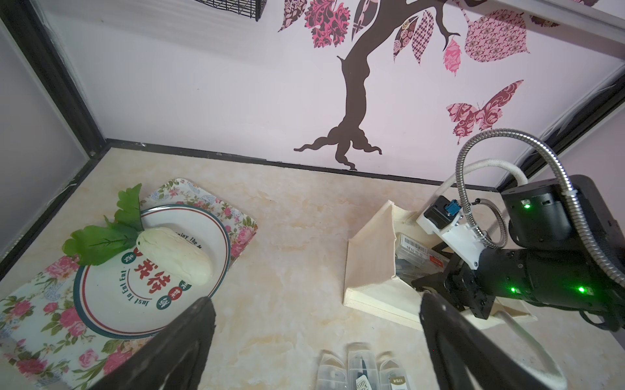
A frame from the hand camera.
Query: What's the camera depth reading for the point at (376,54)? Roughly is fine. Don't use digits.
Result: Four hundred fifty-four millimetres.
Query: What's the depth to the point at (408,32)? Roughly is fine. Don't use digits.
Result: Four hundred thirty-two millimetres.
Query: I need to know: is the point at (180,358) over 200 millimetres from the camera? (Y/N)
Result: N.
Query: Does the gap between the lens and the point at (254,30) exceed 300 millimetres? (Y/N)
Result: Y.
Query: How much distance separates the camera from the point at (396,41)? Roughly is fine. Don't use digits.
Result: Four hundred forty-one millimetres.
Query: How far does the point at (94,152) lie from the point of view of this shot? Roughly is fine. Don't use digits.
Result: Four hundred eighty-six millimetres.
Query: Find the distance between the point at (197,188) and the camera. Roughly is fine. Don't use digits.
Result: Four hundred forty-seven millimetres.
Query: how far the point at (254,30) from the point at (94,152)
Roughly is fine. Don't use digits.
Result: Four hundred thirty-seven millimetres.
